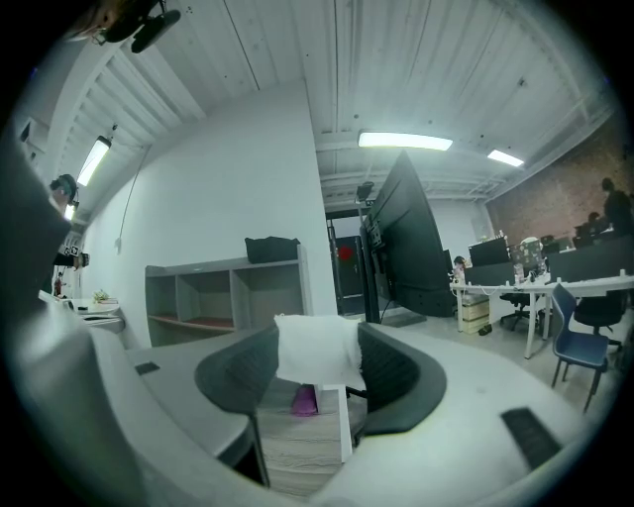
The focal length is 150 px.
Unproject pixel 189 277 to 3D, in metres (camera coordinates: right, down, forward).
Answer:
(-0.575, 0.131, 0.537)

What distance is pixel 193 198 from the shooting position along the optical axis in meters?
0.700

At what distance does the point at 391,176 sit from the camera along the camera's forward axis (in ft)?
2.202

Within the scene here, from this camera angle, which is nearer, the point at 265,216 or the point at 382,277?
the point at 265,216

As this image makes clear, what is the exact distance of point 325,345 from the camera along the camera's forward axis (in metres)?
0.104

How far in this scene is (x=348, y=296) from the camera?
344.3 cm

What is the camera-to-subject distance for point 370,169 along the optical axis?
82.71 inches

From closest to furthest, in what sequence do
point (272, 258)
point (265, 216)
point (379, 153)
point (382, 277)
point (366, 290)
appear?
point (272, 258) < point (265, 216) < point (382, 277) < point (366, 290) < point (379, 153)

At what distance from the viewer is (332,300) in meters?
0.558

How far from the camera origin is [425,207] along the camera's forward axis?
1.555 ft

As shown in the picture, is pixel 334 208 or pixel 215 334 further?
pixel 334 208

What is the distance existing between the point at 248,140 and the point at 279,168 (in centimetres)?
37.0

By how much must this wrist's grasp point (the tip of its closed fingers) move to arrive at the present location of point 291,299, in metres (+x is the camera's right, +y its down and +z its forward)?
(-0.098, 0.152, 0.466)

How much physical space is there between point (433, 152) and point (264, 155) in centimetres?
254.2

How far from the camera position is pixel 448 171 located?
84.00 inches

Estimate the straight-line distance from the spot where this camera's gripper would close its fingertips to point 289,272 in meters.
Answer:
0.501

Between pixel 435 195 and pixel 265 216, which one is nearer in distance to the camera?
pixel 265 216

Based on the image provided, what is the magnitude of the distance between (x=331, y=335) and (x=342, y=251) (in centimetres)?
360.1

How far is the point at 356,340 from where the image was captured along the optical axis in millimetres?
102

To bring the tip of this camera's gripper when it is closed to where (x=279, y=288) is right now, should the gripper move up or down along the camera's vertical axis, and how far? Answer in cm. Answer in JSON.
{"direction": "down", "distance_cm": 11.1}

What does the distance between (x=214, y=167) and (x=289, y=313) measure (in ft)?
3.056

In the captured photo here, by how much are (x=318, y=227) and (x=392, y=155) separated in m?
2.133

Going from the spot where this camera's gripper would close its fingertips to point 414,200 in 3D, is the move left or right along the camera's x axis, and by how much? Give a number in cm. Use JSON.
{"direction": "right", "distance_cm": 39.5}

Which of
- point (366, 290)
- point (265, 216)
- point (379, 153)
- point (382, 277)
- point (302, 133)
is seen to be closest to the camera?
point (265, 216)

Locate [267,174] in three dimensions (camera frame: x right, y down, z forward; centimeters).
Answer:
(-25.3, -37.5, 68.5)

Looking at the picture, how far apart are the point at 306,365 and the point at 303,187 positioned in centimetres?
67.6

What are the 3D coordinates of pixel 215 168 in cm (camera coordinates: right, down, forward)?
(-62.0, -48.4, 72.8)
